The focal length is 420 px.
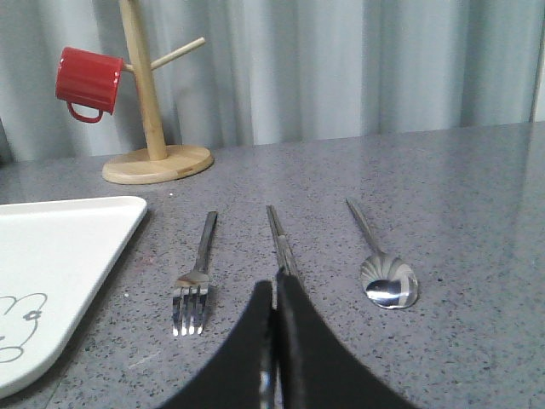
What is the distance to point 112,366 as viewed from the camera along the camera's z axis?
240mm

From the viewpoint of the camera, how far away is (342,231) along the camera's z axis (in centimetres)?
37.5

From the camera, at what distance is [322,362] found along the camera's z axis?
73 millimetres

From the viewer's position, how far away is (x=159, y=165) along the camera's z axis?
1.842 feet

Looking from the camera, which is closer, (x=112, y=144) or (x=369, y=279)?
(x=369, y=279)

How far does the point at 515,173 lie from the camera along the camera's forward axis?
0.477 meters

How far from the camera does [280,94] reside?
649 mm

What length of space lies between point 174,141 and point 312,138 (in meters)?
0.225

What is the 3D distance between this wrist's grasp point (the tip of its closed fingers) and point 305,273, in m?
0.201

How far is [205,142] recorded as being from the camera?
2.212 feet

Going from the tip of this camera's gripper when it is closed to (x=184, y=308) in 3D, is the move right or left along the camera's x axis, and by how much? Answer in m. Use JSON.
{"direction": "left", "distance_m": 0.060}

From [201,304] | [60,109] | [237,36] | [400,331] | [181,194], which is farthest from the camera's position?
[60,109]

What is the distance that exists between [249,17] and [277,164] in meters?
0.216

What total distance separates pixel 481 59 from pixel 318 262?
0.502 meters

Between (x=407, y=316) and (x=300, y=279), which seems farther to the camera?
(x=300, y=279)

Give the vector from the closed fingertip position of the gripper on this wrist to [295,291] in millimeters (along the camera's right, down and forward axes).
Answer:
(3, -8, -13)

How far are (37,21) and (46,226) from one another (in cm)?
36.3

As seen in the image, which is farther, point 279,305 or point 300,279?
point 300,279

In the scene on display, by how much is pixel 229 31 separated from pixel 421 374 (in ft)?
1.776

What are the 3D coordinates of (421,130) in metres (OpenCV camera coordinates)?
(0.245, -0.103, 0.682)

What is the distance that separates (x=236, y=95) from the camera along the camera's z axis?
25.96 inches

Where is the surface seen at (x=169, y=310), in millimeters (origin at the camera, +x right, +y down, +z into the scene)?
(-68, 79, 286)

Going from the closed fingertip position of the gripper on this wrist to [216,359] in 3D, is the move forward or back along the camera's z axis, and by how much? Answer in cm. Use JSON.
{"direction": "back", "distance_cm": 4.0}

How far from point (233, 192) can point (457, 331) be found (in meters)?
0.291

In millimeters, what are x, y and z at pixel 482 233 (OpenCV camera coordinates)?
(178, 32, 354)

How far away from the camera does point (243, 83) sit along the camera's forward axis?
25.48 inches

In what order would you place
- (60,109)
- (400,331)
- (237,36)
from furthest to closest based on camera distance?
(60,109)
(237,36)
(400,331)
